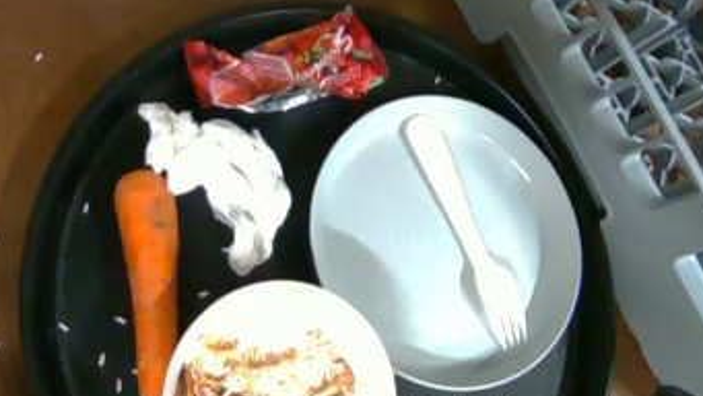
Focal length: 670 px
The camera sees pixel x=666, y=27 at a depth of 52.2 centimeters.
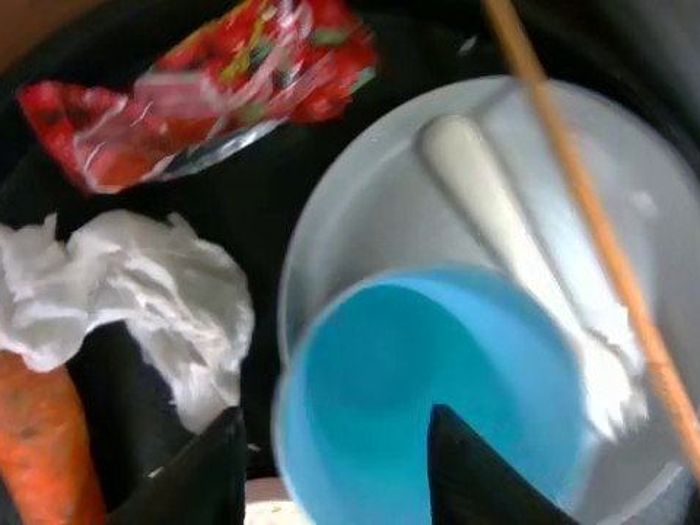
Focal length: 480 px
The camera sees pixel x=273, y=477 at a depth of 18.8 centimeters.
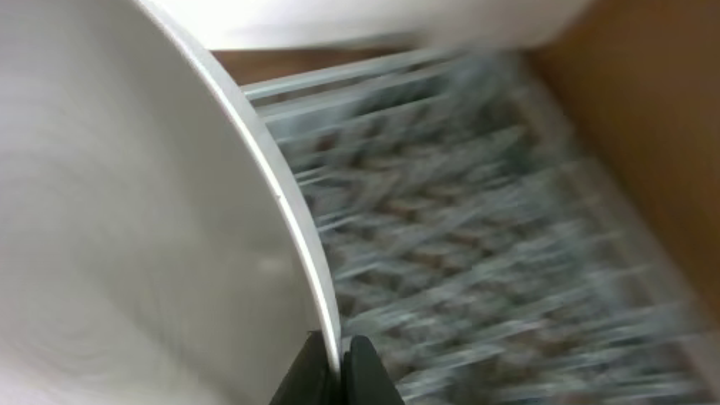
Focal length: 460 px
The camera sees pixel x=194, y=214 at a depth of 11.1 centimeters.
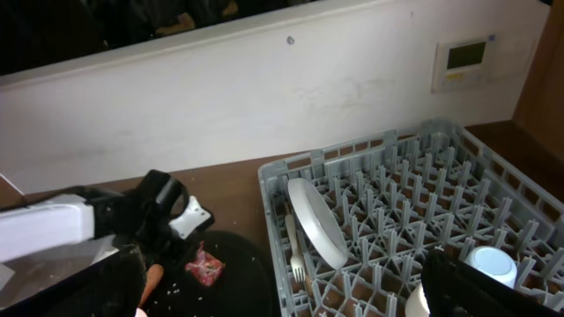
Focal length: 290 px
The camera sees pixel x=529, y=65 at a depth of 70.6 centimeters.
